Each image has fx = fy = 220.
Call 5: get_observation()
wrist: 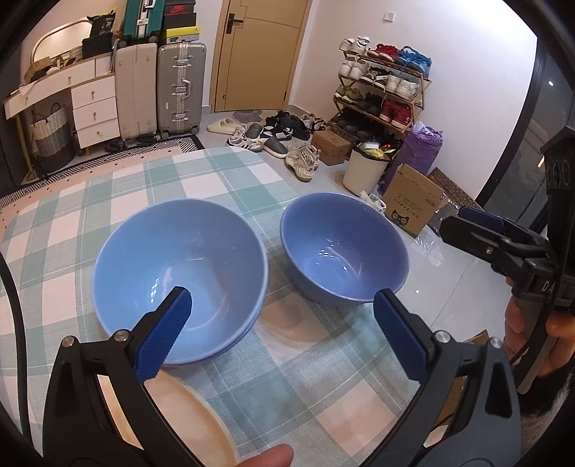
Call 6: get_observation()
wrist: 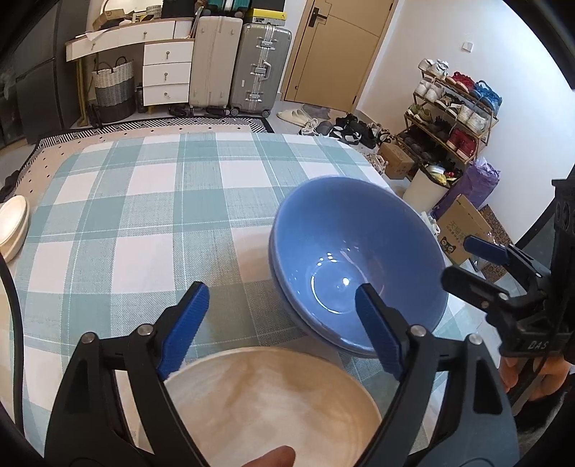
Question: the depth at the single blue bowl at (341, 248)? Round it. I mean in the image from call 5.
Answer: around 16 inches

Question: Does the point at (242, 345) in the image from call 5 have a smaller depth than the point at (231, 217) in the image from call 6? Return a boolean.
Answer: true

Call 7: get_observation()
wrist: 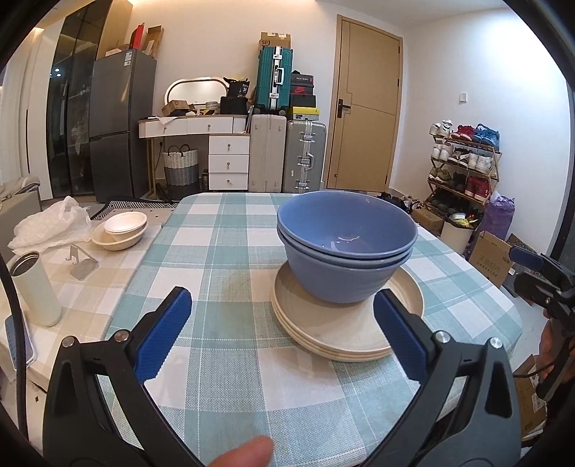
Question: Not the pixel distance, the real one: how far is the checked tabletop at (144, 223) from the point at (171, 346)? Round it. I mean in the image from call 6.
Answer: around 11 inches

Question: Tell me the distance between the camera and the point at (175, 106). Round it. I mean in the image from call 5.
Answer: around 65 inches

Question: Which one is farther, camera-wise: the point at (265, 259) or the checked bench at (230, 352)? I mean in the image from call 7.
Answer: the point at (265, 259)

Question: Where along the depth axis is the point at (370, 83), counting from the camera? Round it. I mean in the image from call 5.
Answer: around 59 inches

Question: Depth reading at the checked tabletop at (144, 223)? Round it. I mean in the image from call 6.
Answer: around 11 inches

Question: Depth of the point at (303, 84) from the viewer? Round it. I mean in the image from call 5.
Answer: around 104 inches

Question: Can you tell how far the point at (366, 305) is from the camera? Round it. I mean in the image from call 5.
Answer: around 13 inches

